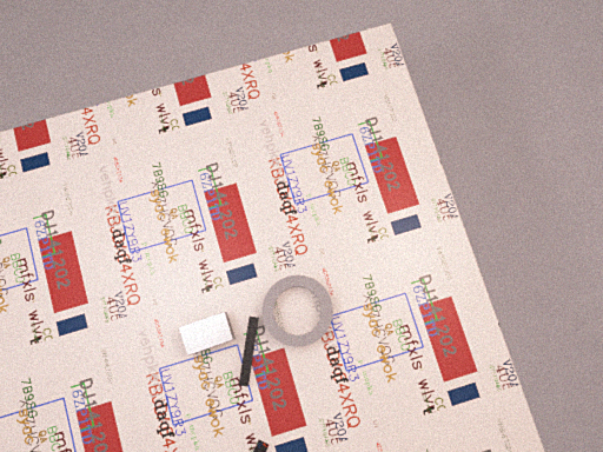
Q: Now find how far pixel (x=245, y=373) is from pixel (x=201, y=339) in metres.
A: approx. 0.09 meters
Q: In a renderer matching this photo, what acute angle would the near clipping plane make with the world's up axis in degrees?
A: approx. 80 deg
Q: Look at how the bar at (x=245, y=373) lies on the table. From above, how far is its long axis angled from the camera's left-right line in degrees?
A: approx. 82 deg
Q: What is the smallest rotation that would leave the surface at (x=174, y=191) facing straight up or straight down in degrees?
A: approx. 0 deg
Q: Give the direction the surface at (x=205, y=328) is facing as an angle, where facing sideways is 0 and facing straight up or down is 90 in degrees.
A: approx. 90 deg
